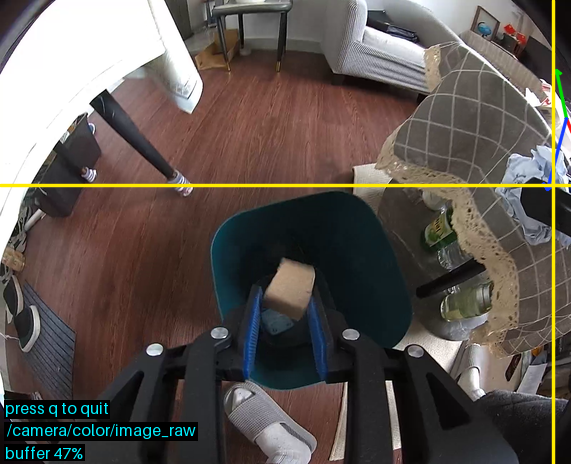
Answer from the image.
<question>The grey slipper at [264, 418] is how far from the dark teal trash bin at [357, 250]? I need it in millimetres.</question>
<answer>389 mm</answer>
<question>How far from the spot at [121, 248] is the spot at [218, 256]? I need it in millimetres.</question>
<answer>497 mm</answer>
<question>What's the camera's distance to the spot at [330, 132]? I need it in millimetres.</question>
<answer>755 mm</answer>
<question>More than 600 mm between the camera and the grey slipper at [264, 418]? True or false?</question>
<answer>false</answer>
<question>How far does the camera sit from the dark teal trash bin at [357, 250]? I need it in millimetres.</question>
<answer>348 mm</answer>
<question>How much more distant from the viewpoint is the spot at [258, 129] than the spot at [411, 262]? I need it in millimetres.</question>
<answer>327 mm</answer>
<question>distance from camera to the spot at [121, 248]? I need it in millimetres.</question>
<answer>540 mm</answer>
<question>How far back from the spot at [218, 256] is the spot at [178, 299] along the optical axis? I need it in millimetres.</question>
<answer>227 mm</answer>
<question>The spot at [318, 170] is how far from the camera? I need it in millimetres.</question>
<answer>671 mm</answer>
